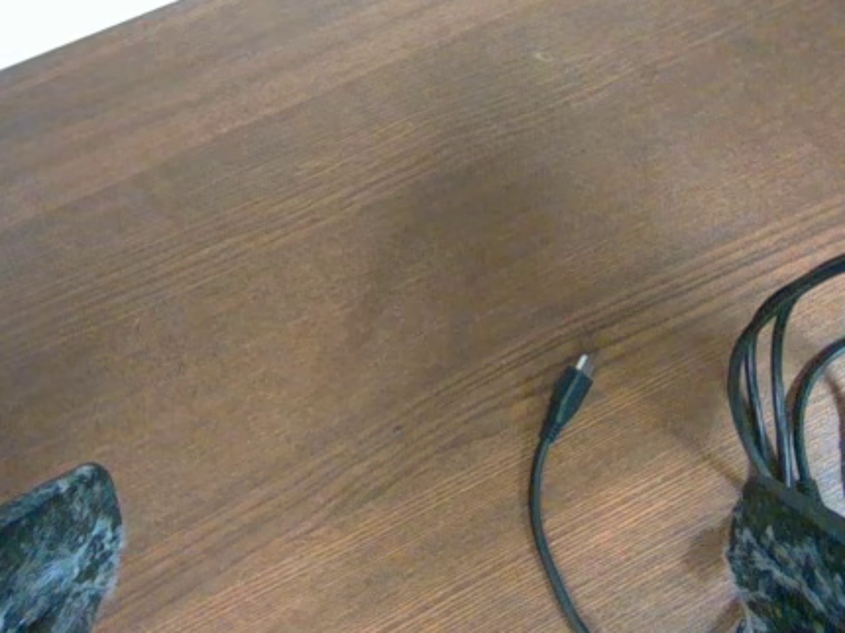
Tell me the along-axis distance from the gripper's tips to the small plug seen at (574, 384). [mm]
232 millimetres.

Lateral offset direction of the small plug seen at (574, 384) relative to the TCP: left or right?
Right.

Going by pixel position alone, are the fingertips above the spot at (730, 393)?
No.

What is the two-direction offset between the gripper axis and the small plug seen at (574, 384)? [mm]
79 millimetres right, 143 millimetres down.

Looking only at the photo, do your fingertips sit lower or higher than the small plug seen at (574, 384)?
Lower.

